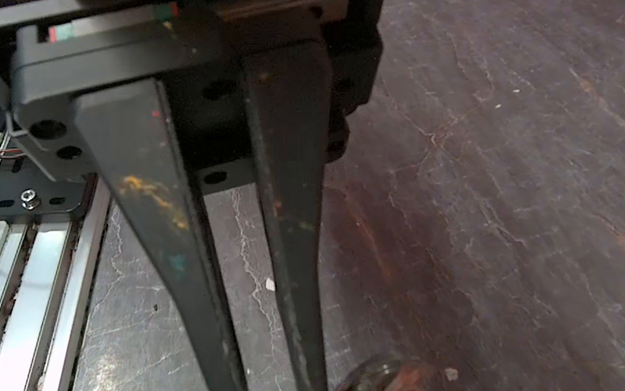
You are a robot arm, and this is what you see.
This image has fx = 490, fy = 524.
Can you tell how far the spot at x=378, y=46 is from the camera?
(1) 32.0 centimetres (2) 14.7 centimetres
2
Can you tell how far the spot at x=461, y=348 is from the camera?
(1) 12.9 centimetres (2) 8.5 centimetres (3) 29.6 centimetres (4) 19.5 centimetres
3
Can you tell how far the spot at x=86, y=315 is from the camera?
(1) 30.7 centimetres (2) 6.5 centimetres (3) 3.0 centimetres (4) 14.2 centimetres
1
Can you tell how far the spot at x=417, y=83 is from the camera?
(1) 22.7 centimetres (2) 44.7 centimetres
2
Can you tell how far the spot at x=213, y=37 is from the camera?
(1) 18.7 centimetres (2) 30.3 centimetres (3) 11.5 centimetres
3
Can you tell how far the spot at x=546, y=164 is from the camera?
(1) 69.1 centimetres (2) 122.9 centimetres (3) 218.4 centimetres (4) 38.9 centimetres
4
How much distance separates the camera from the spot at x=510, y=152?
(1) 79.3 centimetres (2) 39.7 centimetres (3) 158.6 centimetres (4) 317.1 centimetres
2
